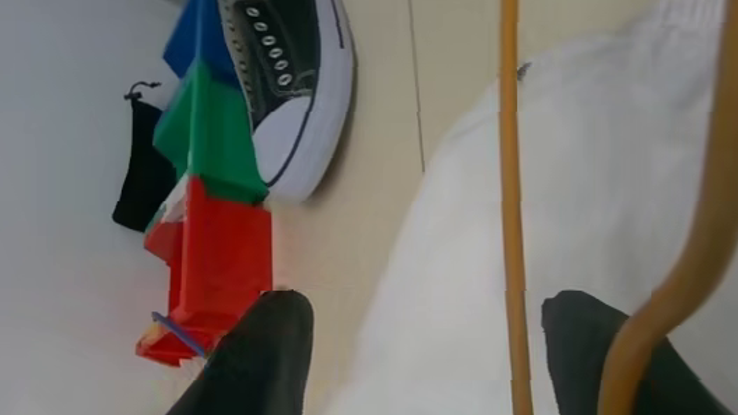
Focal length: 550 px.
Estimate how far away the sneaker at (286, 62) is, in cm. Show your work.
True size ≈ 9.0 cm
Edges: (237, 73), (351, 48)
Apparent size = √((351 − 237)² + (73 − 48)²) = 117 px
Distance = focal length × true size ÷ apparent size = 550 × 9.0 ÷ 117 = 42.3 cm
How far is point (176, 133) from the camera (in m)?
0.561
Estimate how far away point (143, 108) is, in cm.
62.5
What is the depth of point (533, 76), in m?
0.221
